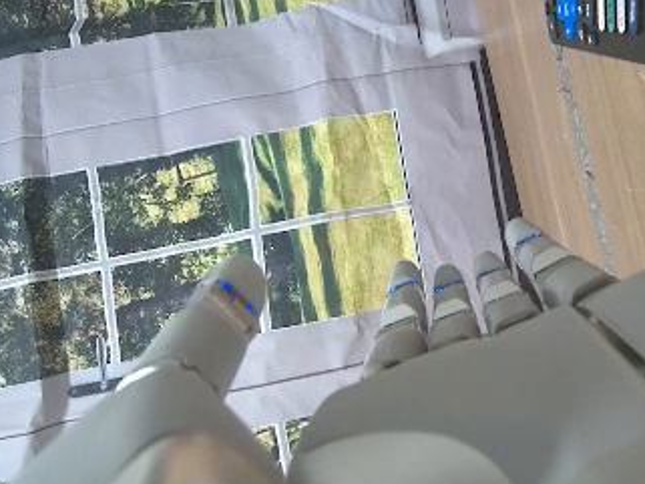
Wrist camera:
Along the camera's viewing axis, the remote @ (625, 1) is 0.15 metres out.
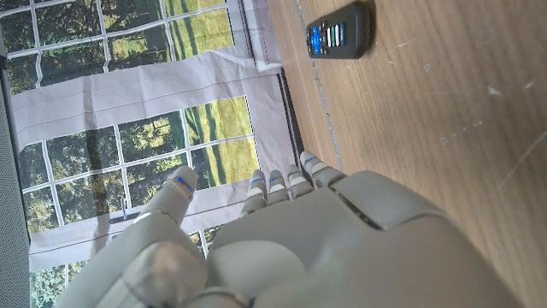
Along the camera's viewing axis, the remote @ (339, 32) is 0.18 metres out.
